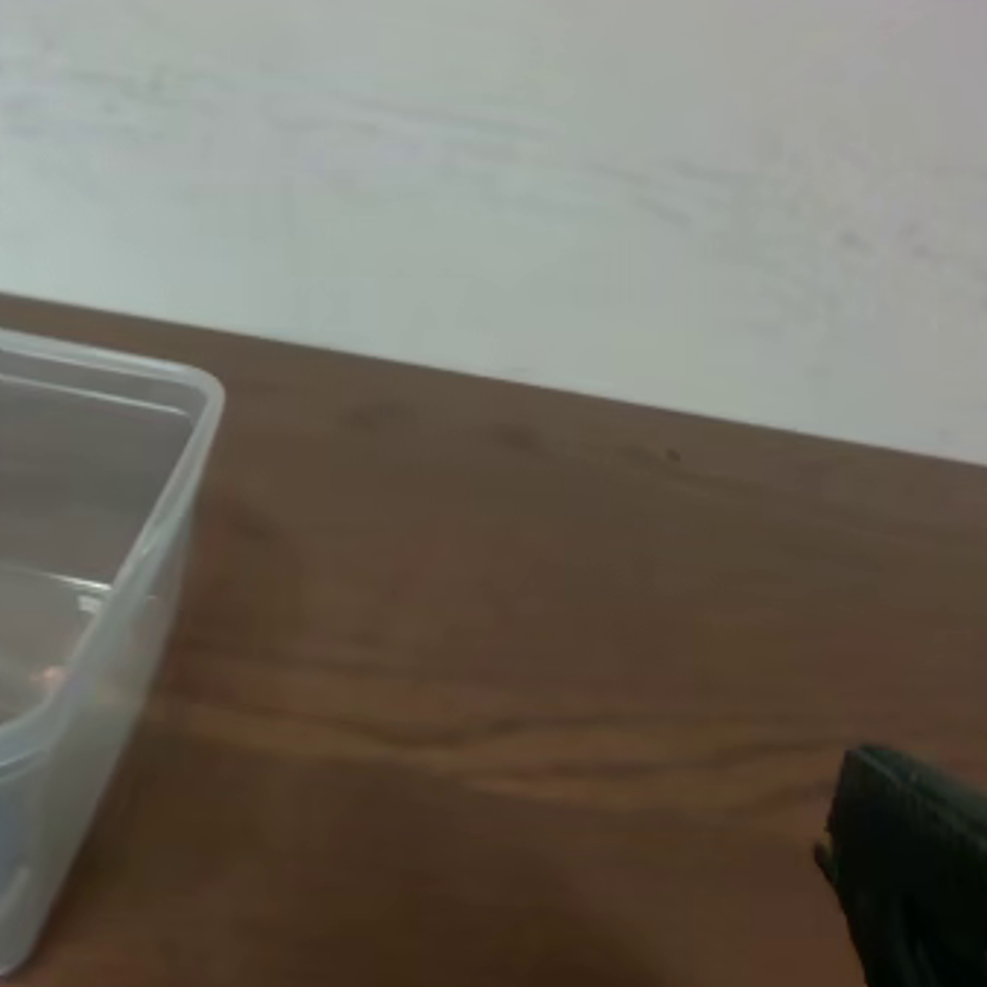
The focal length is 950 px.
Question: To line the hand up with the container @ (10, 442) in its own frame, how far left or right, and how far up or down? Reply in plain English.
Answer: Go 134 mm to the left and 63 mm down.

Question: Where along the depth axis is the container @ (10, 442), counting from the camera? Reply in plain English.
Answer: Roughly 351 mm.

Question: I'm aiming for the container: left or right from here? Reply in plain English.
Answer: It's left for the container.

